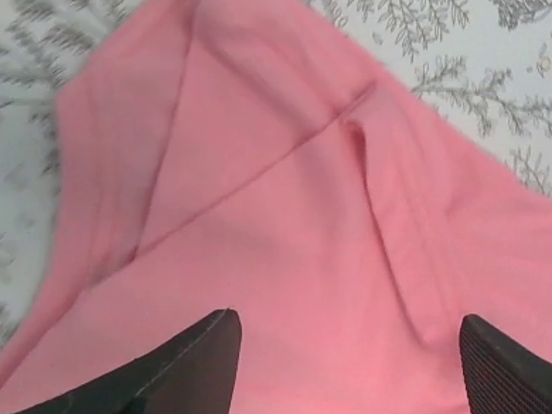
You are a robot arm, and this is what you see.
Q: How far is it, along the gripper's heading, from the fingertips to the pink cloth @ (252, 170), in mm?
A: 102 millimetres.
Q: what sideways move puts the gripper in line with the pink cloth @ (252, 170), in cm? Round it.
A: Probably 4 centimetres left.
